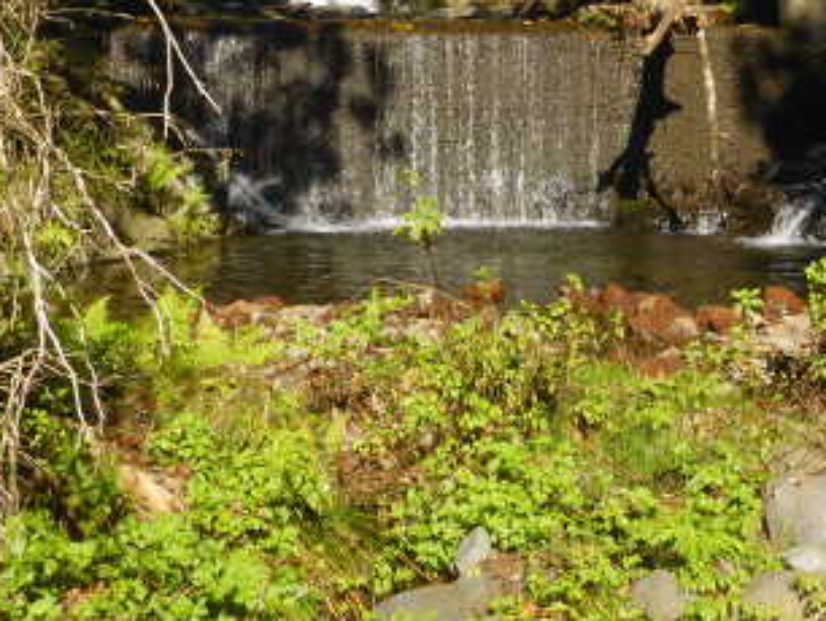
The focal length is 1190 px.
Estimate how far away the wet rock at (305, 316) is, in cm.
733.2
